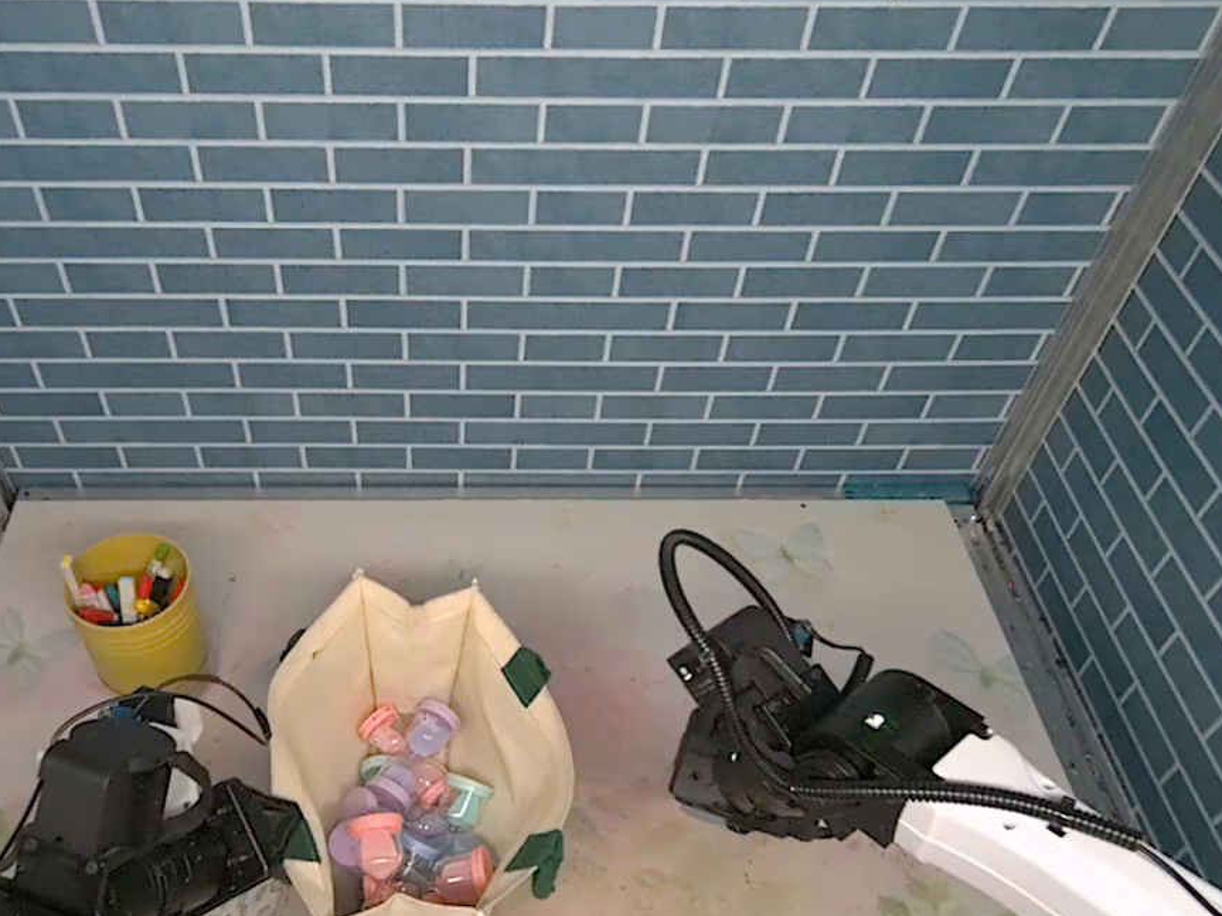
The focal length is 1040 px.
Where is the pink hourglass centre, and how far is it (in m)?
(378, 722), 0.971 m
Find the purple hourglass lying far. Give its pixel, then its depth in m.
(428, 722), 0.950 m
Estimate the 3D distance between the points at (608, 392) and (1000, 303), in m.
0.409
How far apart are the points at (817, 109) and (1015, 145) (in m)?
0.194
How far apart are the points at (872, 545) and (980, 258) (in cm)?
33.2
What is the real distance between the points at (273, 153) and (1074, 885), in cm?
83.8
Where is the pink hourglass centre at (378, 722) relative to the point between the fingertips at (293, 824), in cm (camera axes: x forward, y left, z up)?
22.4, -4.4, 4.4
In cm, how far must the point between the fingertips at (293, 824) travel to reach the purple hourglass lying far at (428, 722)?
22.7
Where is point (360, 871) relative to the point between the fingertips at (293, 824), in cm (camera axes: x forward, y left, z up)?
6.8, -4.1, -5.2
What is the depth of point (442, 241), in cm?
101.3
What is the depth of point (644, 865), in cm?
94.0
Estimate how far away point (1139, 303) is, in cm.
101.6
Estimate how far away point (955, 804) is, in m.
0.506
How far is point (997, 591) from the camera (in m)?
1.189
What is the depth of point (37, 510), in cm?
124.2
